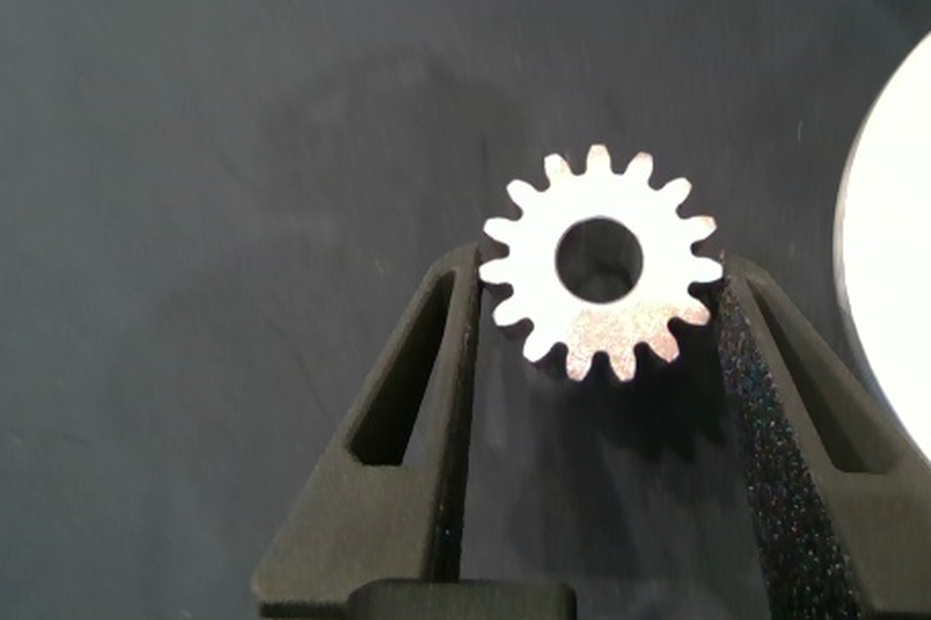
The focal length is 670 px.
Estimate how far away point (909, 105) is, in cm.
15.1
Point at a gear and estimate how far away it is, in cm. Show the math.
Pixel: (561, 258)
Endpoints: (488, 262), (717, 262)
Apparent size = 717 - 488 = 229 px
Physical size: about 3.9 cm
Depth = focal length * physical size / apparent size = 670 * 3.9 / 229 = 11.4 cm
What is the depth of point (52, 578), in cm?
15.8
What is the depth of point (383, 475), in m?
0.07
